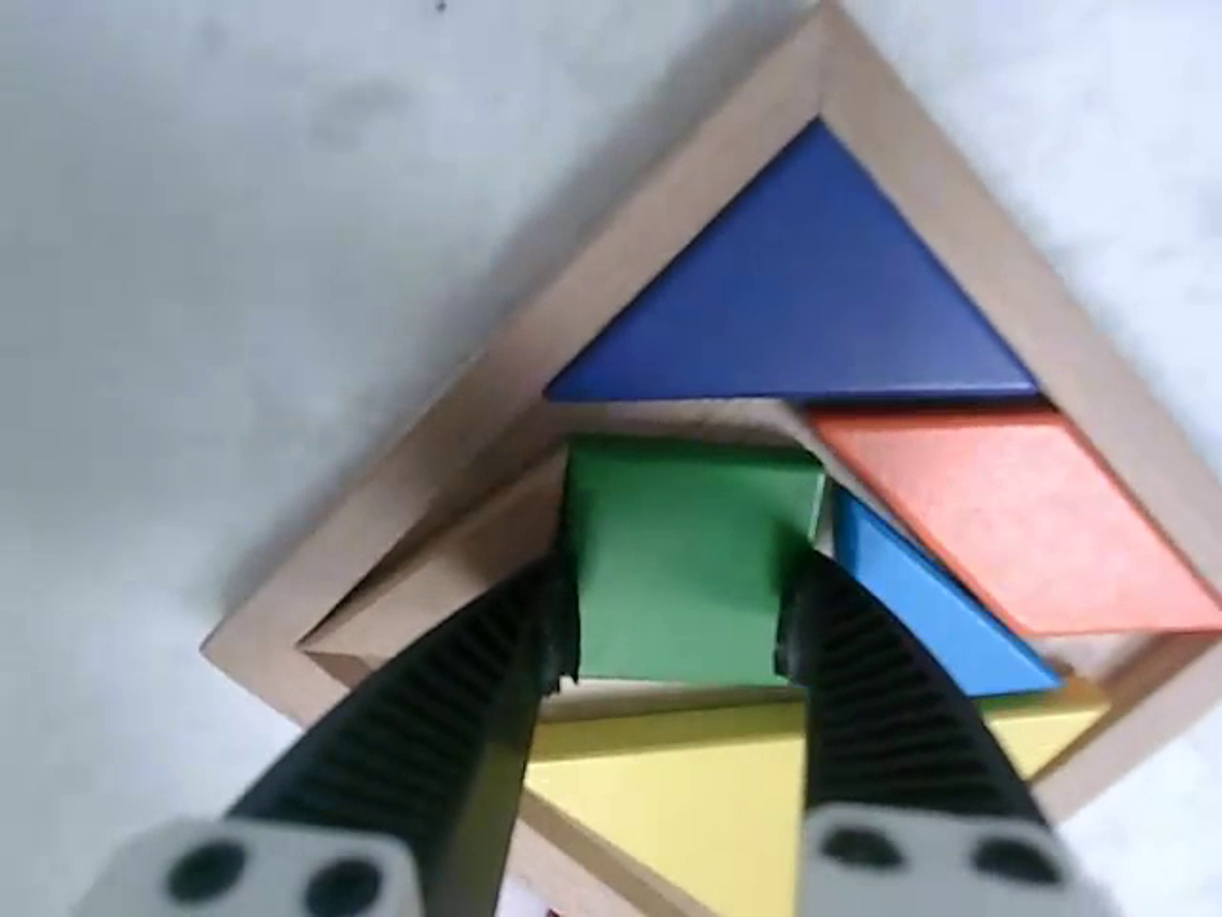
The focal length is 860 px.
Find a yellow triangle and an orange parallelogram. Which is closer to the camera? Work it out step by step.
Yellow triangle: at (669, 784), depth ~ 16.3 cm
Orange parallelogram: at (1012, 518), depth ~ 14.0 cm
Depths: 14.0 < 16.3
Answer: orange parallelogram
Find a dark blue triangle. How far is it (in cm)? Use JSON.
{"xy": [802, 308], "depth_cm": 12.2}
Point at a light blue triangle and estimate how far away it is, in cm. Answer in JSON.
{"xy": [936, 612], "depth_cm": 14.9}
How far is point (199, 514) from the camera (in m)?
0.143
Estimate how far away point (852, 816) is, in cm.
8.0
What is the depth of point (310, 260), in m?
0.126
